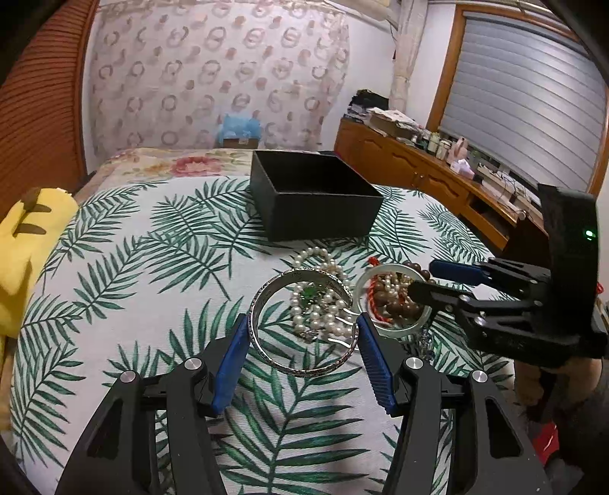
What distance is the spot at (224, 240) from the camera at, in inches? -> 8.9in.
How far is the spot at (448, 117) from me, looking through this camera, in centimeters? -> Around 144.0cm.
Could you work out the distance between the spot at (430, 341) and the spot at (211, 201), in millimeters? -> Looks like 292mm.
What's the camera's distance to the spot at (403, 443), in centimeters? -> 4.4cm from the camera.
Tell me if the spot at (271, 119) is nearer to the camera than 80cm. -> no
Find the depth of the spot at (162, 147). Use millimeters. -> It's 1591mm away.
